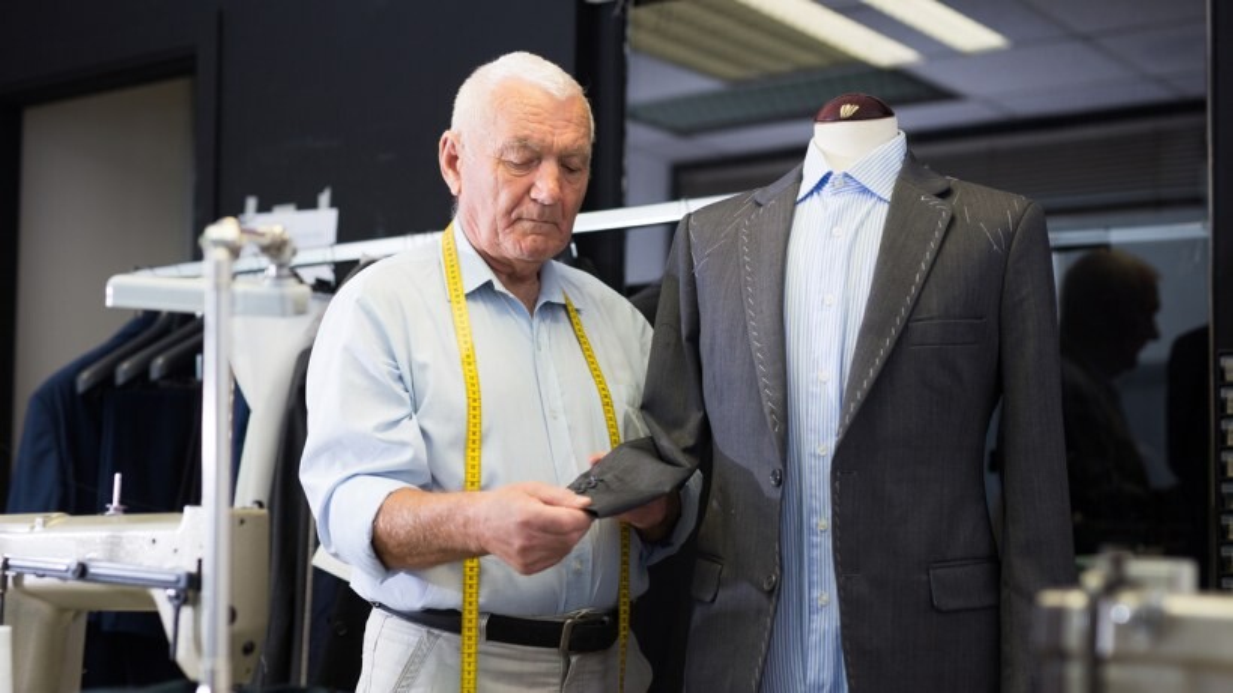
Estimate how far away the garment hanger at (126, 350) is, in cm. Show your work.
Endpoints: (75, 388), (174, 315)
Actual span ≈ 30.5 cm
Apparent span = sqrt((174 - 75)^2 + (388 - 315)^2) = 123 px
Focal length ≈ 1480 px
Distance = focal length * actual span / apparent span = 1480 * 30.5 / 123 = 367.0 cm
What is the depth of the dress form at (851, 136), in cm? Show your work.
Endpoints: (818, 150), (888, 106)
Actual span ≈ 12.7 cm
Apparent span = sqrt((888 - 818)^2 + (150 - 106)^2) = 83 px
Distance = focal length * actual span / apparent span = 1480 * 12.7 / 83 = 226.5 cm
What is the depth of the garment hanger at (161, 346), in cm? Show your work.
Endpoints: (113, 379), (202, 324)
Actual span ≈ 25.2 cm
Apparent span = sqrt((202 - 113)^2 + (379 - 324)^2) = 105 px
Distance = focal length * actual span / apparent span = 1480 * 25.2 / 105 = 355.2 cm
